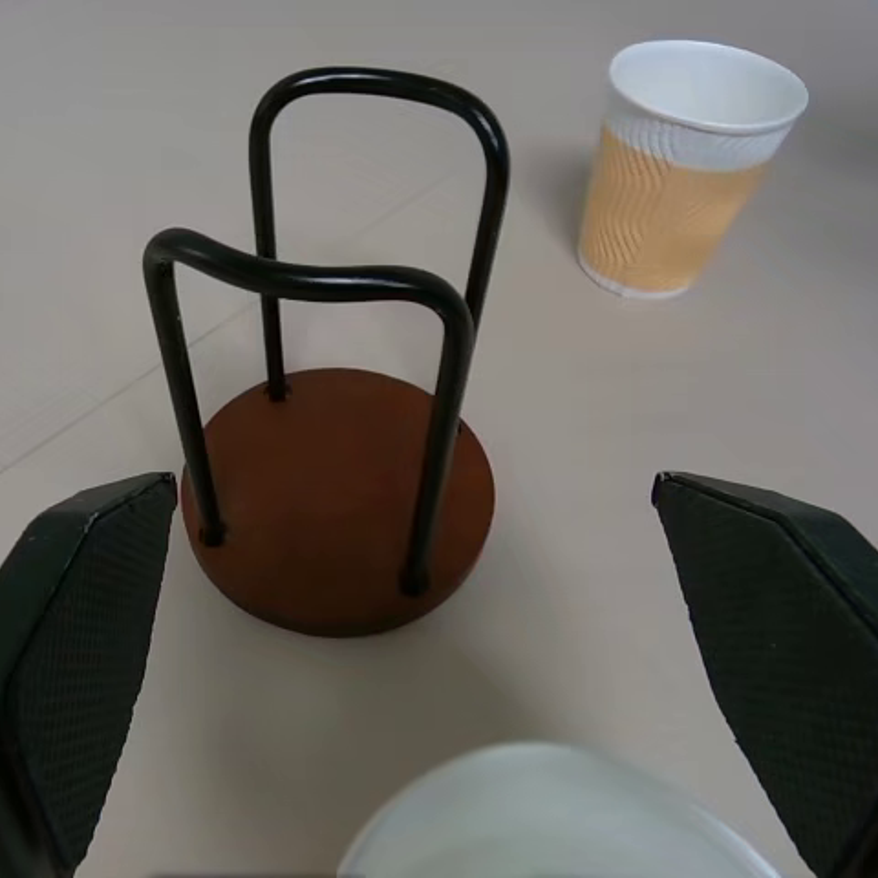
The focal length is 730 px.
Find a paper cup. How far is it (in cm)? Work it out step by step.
Position in the image: (675, 145)
Opposite edges: (671, 294), (715, 44)
Size in the image = √((715 - 671)² + (294 - 44)²) = 254 px
Real size ≈ 9.9 cm
Distance from the camera = focal length × real size / size in the image = 730 × 9.9 / 254 = 28.5 cm
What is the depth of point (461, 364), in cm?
14.2
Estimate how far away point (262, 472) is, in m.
0.246
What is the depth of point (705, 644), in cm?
9.0
